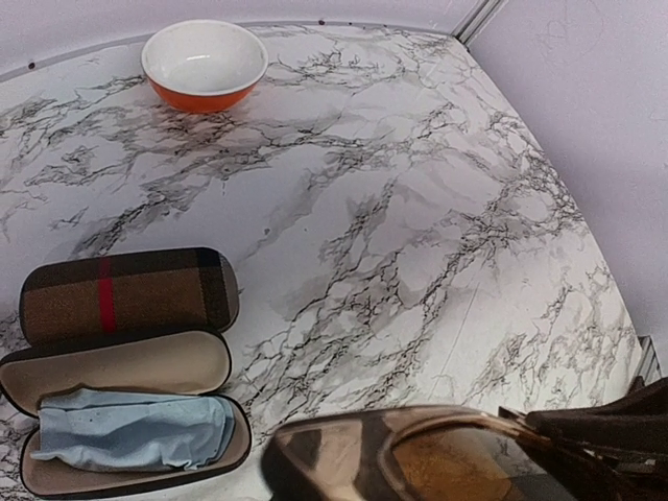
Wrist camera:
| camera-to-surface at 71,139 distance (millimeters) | 246 |
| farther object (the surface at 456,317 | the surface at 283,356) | surface at 456,317 |
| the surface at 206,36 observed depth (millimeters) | 288 |
